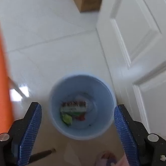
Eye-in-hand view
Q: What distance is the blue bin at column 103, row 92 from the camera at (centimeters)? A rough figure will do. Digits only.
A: 63
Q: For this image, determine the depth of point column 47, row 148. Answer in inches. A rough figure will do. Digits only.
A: 30
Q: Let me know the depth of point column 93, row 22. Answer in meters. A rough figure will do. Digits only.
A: 0.95
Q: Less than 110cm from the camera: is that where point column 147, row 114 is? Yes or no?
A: yes
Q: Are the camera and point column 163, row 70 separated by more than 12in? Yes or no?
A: yes
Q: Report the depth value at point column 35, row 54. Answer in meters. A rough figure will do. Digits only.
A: 0.88
